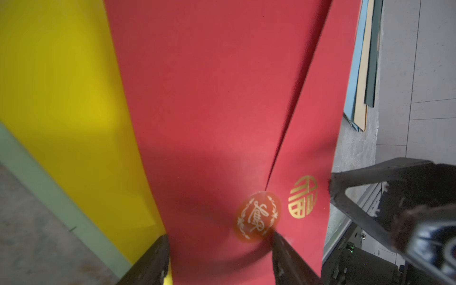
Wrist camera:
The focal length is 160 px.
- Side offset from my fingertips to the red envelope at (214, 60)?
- 4mm left
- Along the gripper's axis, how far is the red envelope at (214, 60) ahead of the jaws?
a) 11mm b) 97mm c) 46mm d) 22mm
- d) 22mm
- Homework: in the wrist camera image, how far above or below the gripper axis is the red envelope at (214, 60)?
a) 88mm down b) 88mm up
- b) 88mm up
